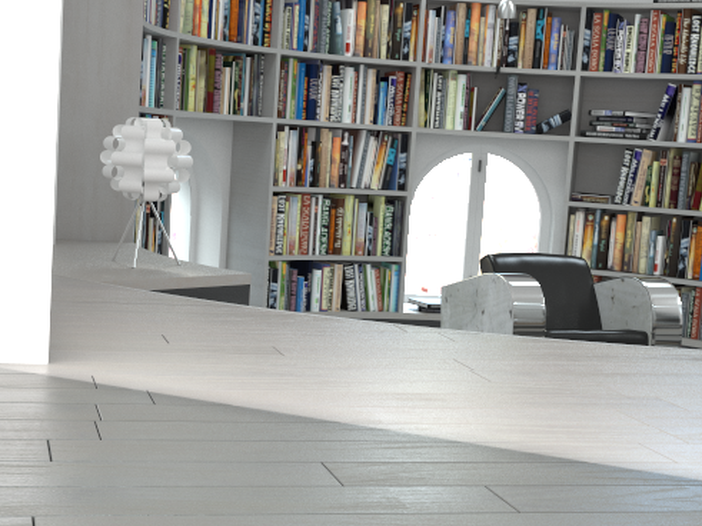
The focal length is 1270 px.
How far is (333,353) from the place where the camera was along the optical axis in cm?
291

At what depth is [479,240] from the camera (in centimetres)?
814

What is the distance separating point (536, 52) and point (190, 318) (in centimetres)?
475

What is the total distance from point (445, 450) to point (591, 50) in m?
5.84

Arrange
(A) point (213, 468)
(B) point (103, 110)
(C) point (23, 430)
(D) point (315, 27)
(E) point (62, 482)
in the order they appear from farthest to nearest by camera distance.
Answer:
(D) point (315, 27) → (B) point (103, 110) → (C) point (23, 430) → (A) point (213, 468) → (E) point (62, 482)

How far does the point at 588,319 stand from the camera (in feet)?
19.3

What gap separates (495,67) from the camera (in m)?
7.60

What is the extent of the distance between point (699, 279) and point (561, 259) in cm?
167

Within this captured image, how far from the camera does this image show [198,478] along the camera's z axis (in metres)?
1.78

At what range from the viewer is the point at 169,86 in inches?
248

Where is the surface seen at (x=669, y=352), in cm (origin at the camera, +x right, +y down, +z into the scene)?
(81, 23, 329)

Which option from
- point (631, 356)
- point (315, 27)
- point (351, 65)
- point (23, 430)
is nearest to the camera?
point (23, 430)

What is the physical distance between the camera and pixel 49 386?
2.32 meters

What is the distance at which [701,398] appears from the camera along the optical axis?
8.78 ft

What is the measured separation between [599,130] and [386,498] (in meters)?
6.10

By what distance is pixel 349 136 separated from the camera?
24.5ft

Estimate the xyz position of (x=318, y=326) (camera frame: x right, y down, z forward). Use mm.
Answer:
(-87, 167, 3317)

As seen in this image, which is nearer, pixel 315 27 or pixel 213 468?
pixel 213 468

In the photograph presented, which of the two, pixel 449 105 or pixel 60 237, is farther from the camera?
pixel 449 105

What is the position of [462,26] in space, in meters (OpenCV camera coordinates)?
(0.65, -1.39, 7.58)

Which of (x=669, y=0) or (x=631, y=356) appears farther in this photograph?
(x=669, y=0)

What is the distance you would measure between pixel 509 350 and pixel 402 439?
3.51ft

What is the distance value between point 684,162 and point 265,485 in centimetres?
602
